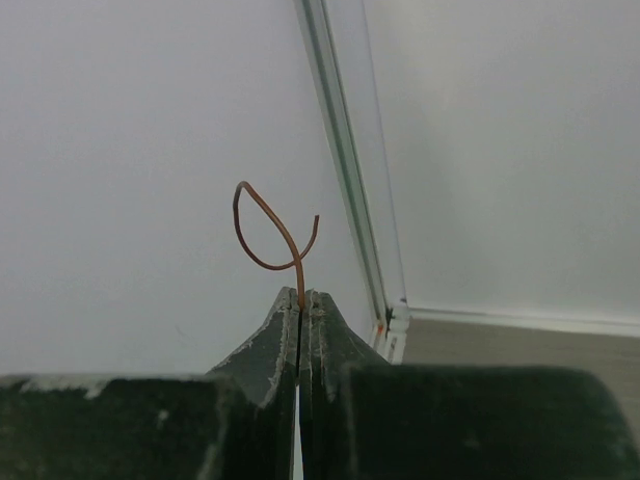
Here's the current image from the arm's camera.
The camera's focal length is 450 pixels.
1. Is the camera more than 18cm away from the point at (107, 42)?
yes
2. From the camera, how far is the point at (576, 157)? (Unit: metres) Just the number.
0.586
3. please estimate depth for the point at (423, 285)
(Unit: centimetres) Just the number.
82.0
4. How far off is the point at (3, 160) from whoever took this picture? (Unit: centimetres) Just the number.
22.2
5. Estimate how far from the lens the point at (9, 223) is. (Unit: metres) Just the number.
0.226
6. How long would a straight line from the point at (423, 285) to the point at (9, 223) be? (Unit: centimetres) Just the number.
69.4
